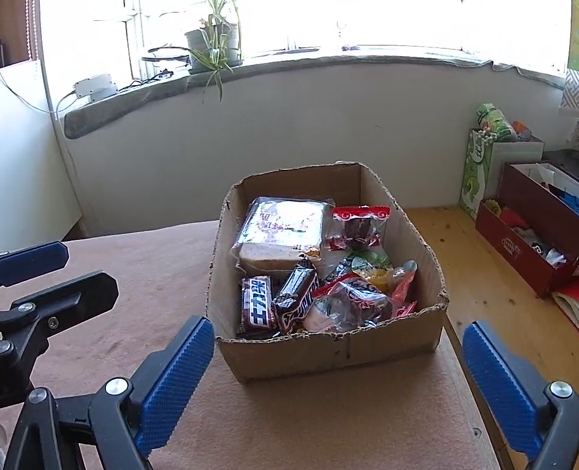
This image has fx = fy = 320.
### checking depth order, the wooden floor at 489,278 or the red-topped packet at 360,227 nearer the camera?
red-topped packet

### How distant is the pink-brown tablecloth at 313,448 from the red-topped packet at 360,227? Give it in centimetres. Leave out the unit.
20.6

### From where the camera is, is the wrapped bread loaf at 282,231 the more distant one compared to the potted plant at 215,41?
no

### How far off is the open cardboard box at 334,353 from the spot at pixel 438,205? Give it in centimetres. Leave out the unit.
80.8

### What depth does the camera see the pink-brown tablecloth at 313,448 at? Give it in centimetres. Leave out the unit.
17.9

### Determine whether the green bag at 479,164 is located at a distance greater than 200 cm from the camera.
no

### Which of these is closer to the viewer: the spot at pixel 448,215 or the open cardboard box at 334,353?
open cardboard box at 334,353

